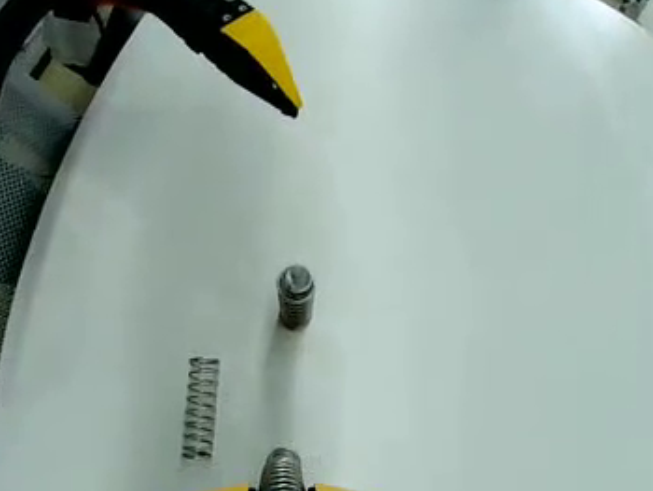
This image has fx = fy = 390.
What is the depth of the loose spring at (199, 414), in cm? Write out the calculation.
Actual span ≈ 5.4 cm
Opposite edges: (196, 459), (204, 356)
Apparent span = √((204 - 196)² + (459 - 356)²) = 103 px
Depth = focal length · actual span / apparent span = 390 · 5.4 / 103 = 20.4 cm
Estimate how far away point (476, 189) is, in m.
0.235
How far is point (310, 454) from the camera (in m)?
0.190
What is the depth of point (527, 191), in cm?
23.6
